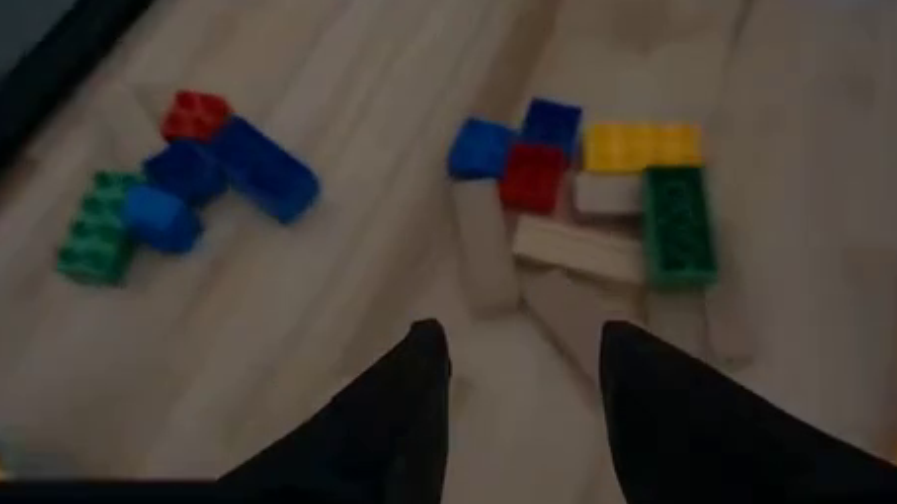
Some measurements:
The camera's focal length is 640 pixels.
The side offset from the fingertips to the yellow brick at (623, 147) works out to 75 millimeters right.
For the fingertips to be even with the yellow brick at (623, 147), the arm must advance 268 millimeters.
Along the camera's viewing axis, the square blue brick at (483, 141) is 371 millimeters out.
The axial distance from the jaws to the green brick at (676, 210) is 218 millimeters.
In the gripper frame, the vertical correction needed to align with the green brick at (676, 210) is 40 millimeters down.
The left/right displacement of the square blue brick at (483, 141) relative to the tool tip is 5 millimeters left.
